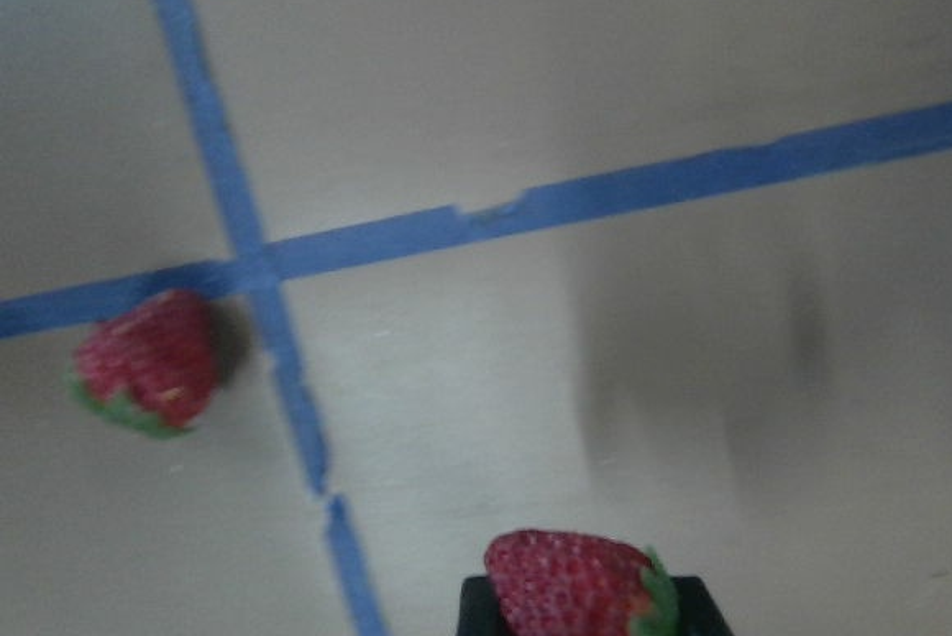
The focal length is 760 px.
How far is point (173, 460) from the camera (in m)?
0.210
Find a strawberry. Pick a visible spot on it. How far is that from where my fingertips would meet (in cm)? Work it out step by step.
Where the fingertips would meet: at (585, 624), depth ~ 16.0 cm
Strawberry: at (588, 602), depth ~ 13.0 cm
Forward = object depth - fingertip depth = 13.0 - 16.0 = -3.0 cm
Right of the fingertips ~ -0.2 cm
Down from the fingertips ~ -1.5 cm
Distance = sqrt(forward**2 + right**2 + down**2) = sqrt((-3.0)**2 + (-0.2)**2 + (-1.5)**2) = 3.4 cm
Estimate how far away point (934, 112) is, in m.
0.166
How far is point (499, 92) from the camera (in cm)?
17.5
